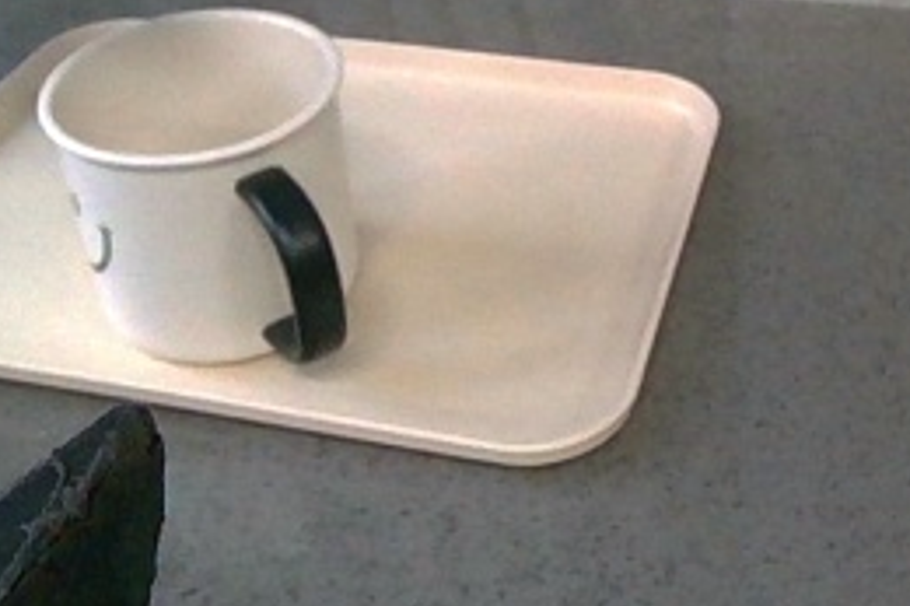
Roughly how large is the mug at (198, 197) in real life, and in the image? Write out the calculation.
Actual size ≈ 12.0 cm
Opposite edges: (184, 15), (212, 361)
Size in pixels = √((212 - 184)² + (361 - 15)²) = 347 px
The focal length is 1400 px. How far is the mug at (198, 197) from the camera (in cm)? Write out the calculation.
Distance = focal length × actual size / size in pixels = 1400 × 12.0 / 347 = 48.4 cm
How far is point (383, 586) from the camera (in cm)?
38.7
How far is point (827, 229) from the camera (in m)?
0.53
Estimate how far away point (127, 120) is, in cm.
47.5
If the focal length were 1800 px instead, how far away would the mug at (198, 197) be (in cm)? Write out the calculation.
Distance = focal length × actual size / size in pixels = 1800 × 12.0 / 347 = 62.2 cm
